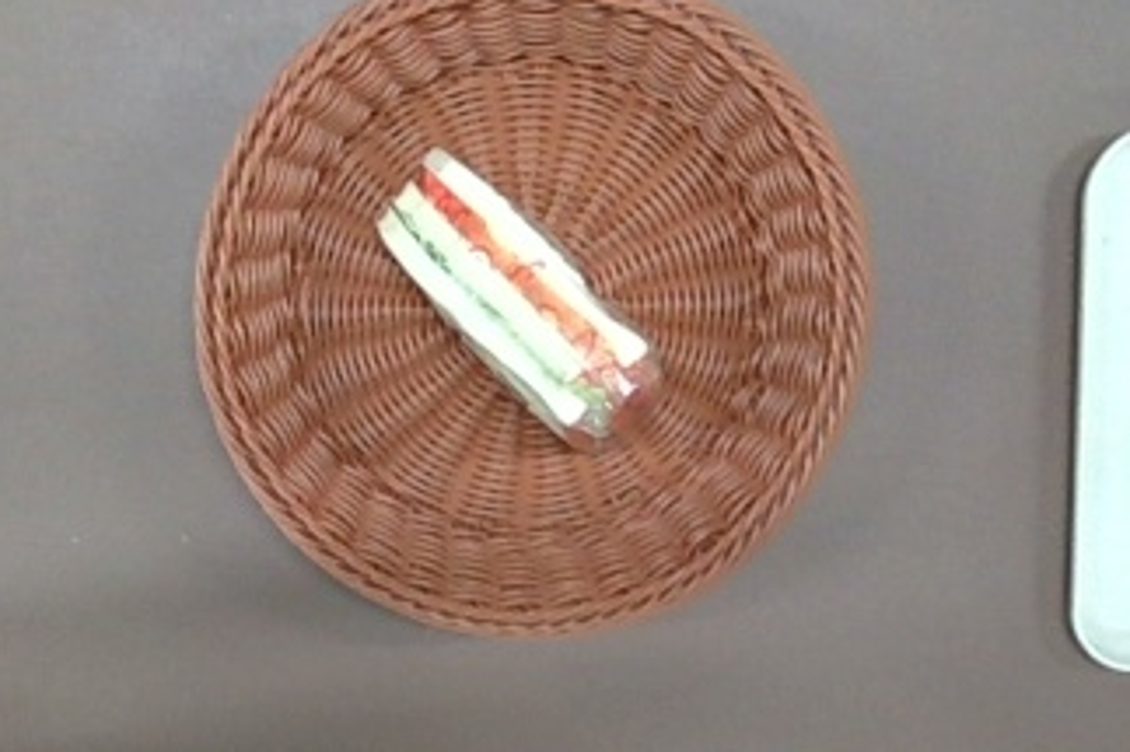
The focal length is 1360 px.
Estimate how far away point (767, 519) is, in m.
0.61
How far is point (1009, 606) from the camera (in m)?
0.68
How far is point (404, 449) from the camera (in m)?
0.64
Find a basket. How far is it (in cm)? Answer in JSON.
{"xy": [533, 536], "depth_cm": 64.6}
